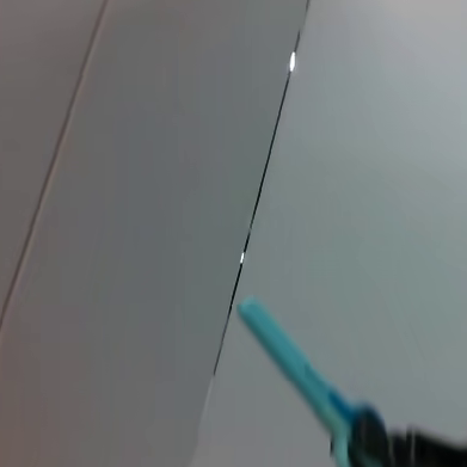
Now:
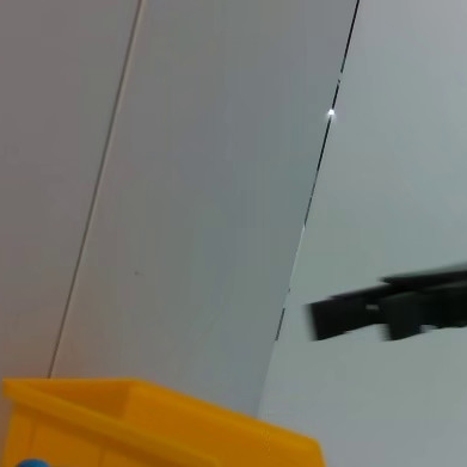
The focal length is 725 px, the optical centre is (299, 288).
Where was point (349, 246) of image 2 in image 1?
[255, 415]
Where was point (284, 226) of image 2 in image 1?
[188, 395]
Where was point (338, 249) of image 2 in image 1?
[244, 417]
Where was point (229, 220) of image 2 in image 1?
[130, 394]
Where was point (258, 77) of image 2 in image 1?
[164, 252]
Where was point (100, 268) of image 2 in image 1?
out of view
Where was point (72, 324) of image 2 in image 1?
out of view
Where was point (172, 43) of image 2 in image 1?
[76, 226]
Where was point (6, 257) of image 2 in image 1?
out of view
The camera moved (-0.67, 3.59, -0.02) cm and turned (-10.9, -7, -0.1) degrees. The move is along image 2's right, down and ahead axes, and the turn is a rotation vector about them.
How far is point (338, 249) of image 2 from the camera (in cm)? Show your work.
Match in image 1: (244, 417)
Lens distortion: small
Without the rotation = (244, 417) rotated by (10.9, 7, 0.1) degrees = (333, 277)
Disparity in y = 277 - 249 = 28 px
Pixels from centre = 277 - 288 = -11 px
Depth = (focal length * move down - pixels from centre * move ahead) / disparity = (725 * 3.59 - (-11) * (-0.02)) / 28 = (2602.75 - 0.22) / 28 = 2602.53 / 28 = 92.9 cm
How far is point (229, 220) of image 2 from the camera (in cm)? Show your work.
Match in image 1: (130, 394)
Lens distortion: small
Without the rotation = (130, 394) rotated by (10.9, 7, 0.1) degrees = (223, 254)
Disparity in y = 254 - 220 = 34 px
Pixels from centre = 254 - 288 = -34 px
Depth = (focal length * move down - pixels from centre * move ahead) / disparity = (725 * 3.59 - (-34) * (-0.02)) / 34 = (2602.75 - 0.68) / 34 = 2602.07 / 34 = 76.5 cm
